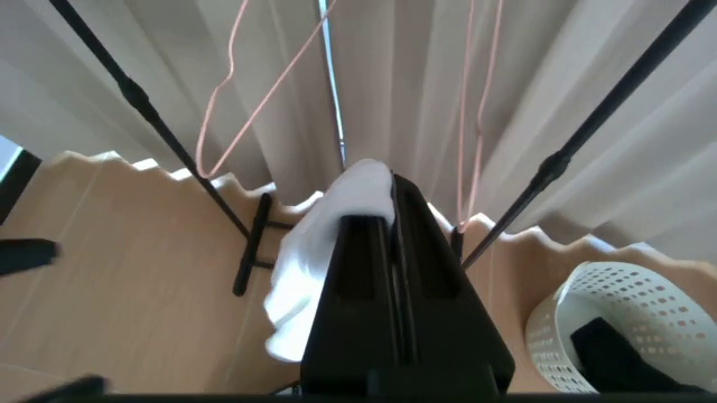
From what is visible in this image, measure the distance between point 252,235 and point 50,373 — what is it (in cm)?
80.5

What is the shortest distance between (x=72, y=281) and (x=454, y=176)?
145.7 centimetres

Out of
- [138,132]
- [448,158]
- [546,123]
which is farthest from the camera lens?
[138,132]

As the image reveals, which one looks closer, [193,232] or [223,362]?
[223,362]

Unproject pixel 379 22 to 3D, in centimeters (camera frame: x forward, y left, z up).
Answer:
(66.6, -4.4, 32.6)

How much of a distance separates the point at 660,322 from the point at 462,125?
2.798 ft

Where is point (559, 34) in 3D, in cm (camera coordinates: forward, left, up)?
(58.3, -32.8, 26.9)

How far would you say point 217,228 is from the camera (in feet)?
4.818

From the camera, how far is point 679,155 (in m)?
0.791

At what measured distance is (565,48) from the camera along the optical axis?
604 millimetres

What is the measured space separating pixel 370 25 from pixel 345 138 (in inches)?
13.05

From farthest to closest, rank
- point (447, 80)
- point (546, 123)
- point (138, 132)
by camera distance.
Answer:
1. point (138, 132)
2. point (546, 123)
3. point (447, 80)

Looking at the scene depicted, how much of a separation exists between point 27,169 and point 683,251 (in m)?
2.601

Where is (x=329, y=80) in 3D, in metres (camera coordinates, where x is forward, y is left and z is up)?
(0.781, 0.054, 0.259)

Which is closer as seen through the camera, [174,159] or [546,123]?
[546,123]

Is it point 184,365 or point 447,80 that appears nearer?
point 447,80

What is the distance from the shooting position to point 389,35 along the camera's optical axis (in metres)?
0.698

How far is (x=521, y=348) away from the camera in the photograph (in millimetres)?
1228

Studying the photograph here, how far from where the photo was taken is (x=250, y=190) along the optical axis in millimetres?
1526

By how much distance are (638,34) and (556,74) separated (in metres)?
0.129

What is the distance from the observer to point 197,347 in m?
1.269

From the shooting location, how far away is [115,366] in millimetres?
1245

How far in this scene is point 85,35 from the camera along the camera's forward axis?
0.552 m
